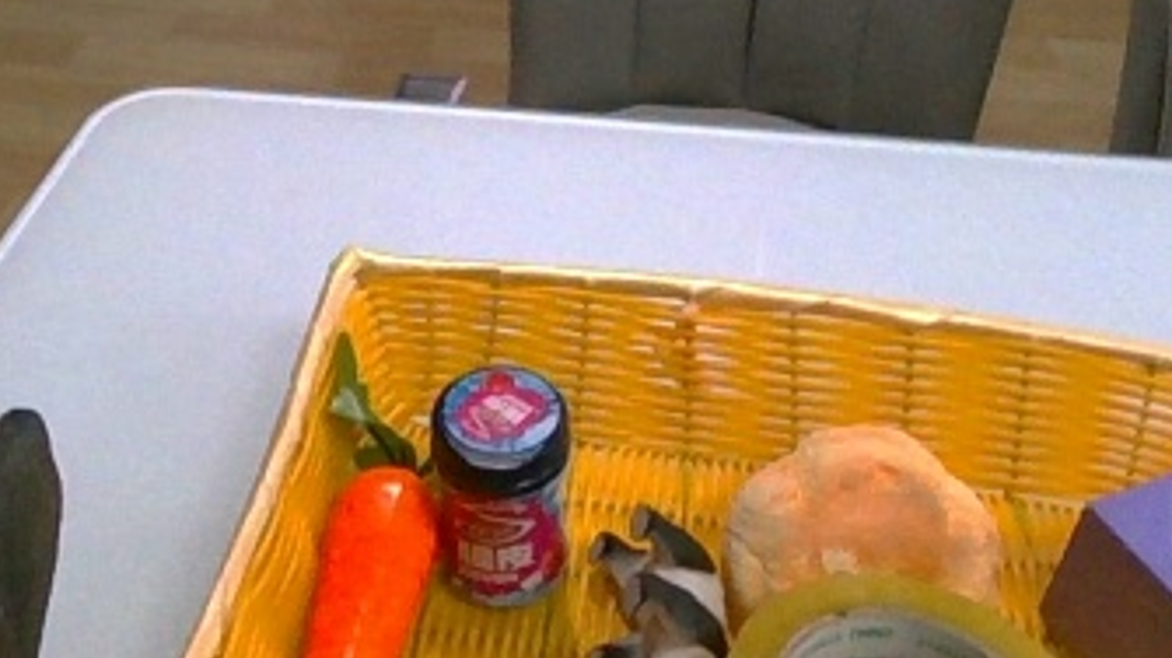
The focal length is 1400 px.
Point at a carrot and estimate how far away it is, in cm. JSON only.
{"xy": [383, 533], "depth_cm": 47.9}
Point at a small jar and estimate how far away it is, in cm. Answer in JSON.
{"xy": [498, 418], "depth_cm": 46.3}
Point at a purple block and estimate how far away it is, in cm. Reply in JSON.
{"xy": [1114, 610], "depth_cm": 45.8}
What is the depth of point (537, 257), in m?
0.715
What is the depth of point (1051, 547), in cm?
52.7
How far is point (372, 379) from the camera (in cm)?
54.8
